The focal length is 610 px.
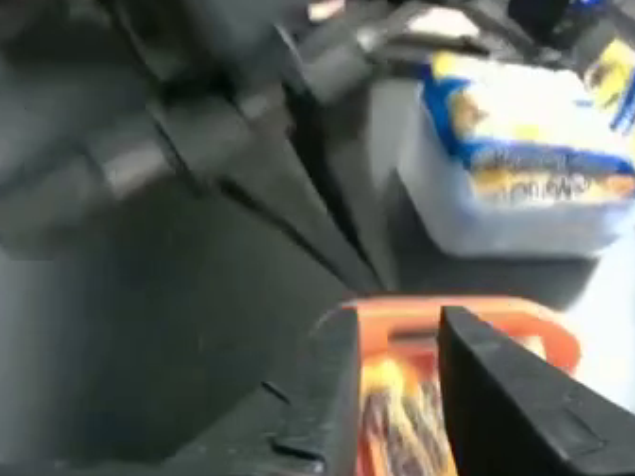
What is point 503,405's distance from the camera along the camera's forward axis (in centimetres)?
7.3

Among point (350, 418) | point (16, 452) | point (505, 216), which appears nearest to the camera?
point (350, 418)

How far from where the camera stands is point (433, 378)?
253mm

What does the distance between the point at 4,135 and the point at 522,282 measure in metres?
0.361

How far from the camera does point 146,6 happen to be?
164 millimetres

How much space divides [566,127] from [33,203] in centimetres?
34.4

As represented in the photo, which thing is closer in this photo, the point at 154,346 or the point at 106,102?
the point at 154,346

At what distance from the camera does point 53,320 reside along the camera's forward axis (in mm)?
310

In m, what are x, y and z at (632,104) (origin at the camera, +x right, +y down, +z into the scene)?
(0.245, -0.104, 0.464)

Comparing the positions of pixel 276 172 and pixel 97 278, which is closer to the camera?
pixel 276 172

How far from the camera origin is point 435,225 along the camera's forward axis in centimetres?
43.6

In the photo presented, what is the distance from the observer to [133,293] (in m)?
0.335

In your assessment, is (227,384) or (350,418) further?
(227,384)

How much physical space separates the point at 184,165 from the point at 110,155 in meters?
0.021

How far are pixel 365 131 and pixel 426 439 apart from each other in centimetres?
11.4

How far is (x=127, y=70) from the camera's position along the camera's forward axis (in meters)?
0.495

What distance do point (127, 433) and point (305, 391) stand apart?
230mm

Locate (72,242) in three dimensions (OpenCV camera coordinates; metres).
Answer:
(-0.135, 0.003, 0.350)

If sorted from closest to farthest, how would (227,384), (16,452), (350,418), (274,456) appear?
(274,456) → (350,418) → (16,452) → (227,384)

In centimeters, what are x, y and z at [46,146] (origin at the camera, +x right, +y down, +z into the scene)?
(-17.2, -5.8, 40.2)

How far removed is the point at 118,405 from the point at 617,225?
379mm

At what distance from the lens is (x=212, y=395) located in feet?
0.996

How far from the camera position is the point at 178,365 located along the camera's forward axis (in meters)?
0.311
